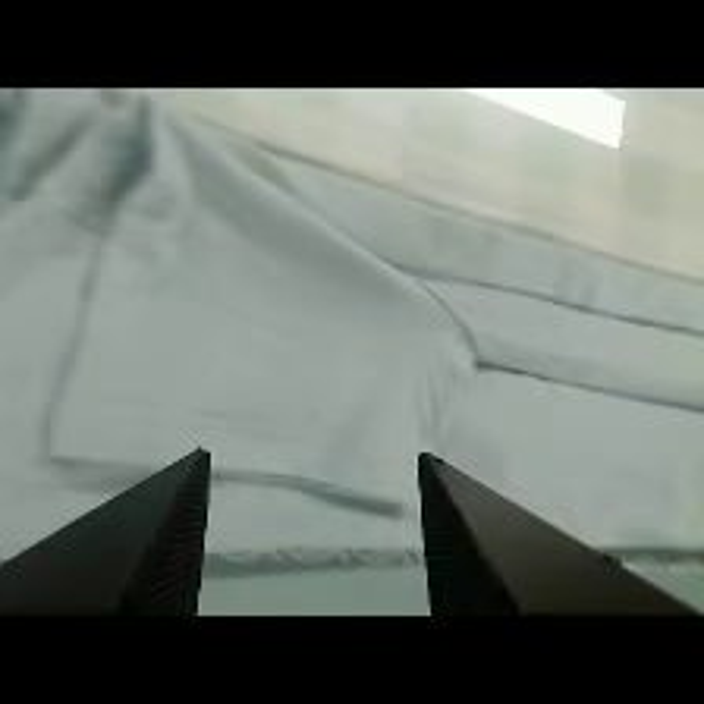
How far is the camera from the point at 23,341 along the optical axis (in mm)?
297

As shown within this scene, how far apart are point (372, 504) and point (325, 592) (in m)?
0.046

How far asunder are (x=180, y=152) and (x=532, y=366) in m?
0.212

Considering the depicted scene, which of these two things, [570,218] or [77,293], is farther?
[570,218]

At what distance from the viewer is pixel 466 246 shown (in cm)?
39.6

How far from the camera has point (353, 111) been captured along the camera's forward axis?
0.375 metres

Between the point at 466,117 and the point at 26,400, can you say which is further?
the point at 466,117

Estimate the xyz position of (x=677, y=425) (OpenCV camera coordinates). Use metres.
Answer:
(0.208, 0.037, 0.450)

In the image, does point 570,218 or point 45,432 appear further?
point 570,218

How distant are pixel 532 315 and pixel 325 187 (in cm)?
13.5

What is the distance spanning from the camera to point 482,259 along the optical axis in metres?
0.400

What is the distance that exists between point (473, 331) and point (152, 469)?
0.179 metres

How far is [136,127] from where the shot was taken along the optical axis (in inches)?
12.87

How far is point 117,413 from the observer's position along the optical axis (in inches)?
12.17

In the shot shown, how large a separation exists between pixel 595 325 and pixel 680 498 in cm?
11.6

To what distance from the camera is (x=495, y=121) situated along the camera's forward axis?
41.4 centimetres

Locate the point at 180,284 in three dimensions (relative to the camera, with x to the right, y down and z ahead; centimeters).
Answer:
(-6.4, -3.5, 32.7)

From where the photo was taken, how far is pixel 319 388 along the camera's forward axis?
1.149 ft

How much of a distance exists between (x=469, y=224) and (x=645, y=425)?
16.0cm

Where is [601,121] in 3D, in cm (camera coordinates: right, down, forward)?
(16.3, -14.5, 45.0)

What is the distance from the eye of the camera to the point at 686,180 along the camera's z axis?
1.566 feet
